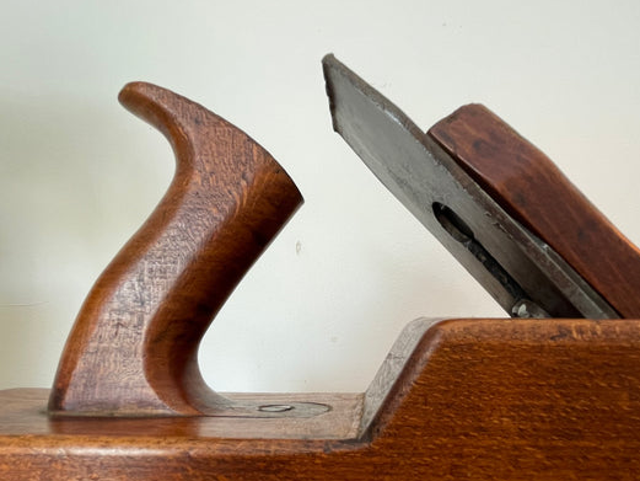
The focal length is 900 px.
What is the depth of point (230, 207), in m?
0.29
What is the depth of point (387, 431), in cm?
23.2
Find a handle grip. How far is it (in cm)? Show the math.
Position in the image: (175, 267)
Edge pixels: (113, 412), (234, 127)
Size in the image = √((234 − 113)² + (412 − 127)²) = 310 px
True size ≈ 10.0 cm
Depth = focal length × true size ÷ size in the image = 900 × 10.0 ÷ 310 = 29.0 cm
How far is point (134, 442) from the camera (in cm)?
23.3
